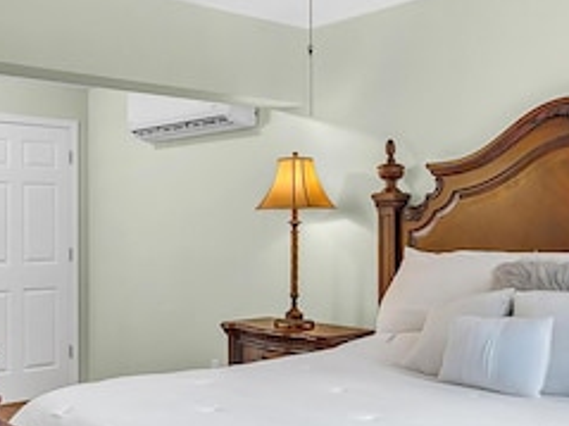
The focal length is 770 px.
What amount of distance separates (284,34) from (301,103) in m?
0.38

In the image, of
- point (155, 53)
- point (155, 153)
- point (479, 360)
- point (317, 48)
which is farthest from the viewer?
point (155, 153)

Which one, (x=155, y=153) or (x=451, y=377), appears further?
(x=155, y=153)

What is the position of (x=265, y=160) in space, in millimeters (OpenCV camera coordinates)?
(-131, -304, 4605)

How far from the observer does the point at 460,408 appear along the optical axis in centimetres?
212

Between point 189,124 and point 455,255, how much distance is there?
7.18 ft

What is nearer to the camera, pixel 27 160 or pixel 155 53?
pixel 155 53

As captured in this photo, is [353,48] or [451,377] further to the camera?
[353,48]

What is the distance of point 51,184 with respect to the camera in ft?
18.7

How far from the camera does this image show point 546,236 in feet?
11.0

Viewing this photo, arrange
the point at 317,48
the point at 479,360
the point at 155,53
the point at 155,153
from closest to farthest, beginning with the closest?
the point at 479,360, the point at 155,53, the point at 317,48, the point at 155,153

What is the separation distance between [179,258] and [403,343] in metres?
2.51

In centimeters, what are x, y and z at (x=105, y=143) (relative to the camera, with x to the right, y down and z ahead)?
(-137, -52, 578)

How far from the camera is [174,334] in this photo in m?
5.07

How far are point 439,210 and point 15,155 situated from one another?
10.6ft

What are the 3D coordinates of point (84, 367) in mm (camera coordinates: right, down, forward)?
(-1604, 1237, 5937)

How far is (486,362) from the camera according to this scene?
2381 mm

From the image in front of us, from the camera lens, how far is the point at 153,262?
17.4 ft

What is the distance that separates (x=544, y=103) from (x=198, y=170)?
2.25 metres

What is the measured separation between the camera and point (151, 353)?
528cm

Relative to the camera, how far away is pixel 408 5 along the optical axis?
4003mm

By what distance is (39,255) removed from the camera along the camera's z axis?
18.4 ft

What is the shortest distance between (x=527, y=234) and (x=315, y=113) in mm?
1447
